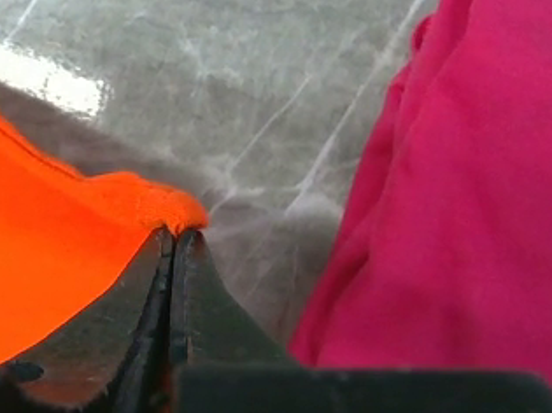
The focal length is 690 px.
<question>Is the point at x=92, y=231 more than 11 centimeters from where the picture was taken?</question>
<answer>yes</answer>
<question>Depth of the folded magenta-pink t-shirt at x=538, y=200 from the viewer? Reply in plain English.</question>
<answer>The depth at the folded magenta-pink t-shirt at x=538, y=200 is 21.8 centimeters.</answer>
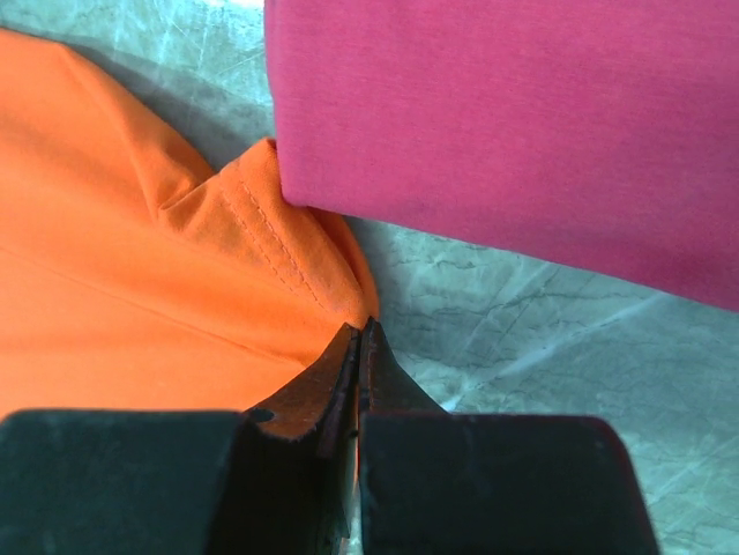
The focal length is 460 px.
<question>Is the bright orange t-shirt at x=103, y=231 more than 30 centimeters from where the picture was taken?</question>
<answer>no</answer>
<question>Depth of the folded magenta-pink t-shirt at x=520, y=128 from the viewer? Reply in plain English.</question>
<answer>The depth at the folded magenta-pink t-shirt at x=520, y=128 is 8.6 centimeters.</answer>
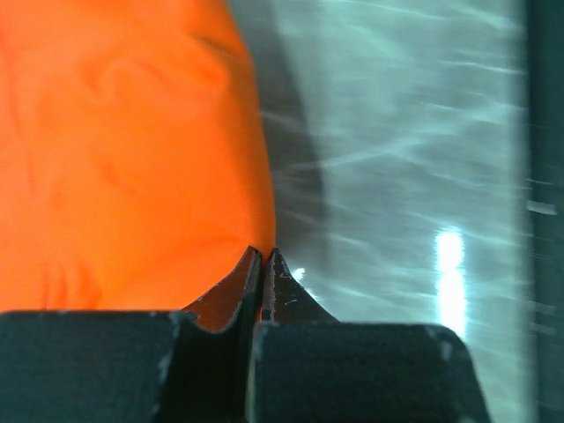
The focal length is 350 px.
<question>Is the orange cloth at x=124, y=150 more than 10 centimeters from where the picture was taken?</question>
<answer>yes</answer>
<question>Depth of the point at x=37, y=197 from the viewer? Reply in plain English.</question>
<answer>The depth at the point at x=37, y=197 is 24.2 centimeters.</answer>
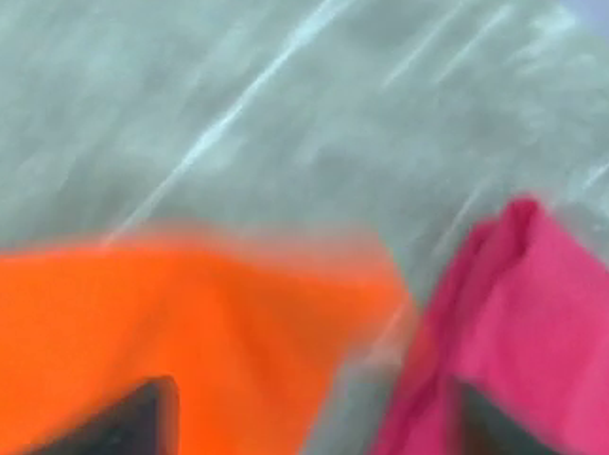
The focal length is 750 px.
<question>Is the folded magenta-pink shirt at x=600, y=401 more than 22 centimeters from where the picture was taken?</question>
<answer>yes</answer>
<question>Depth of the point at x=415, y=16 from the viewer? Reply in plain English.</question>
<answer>The depth at the point at x=415, y=16 is 34.6 centimeters.</answer>
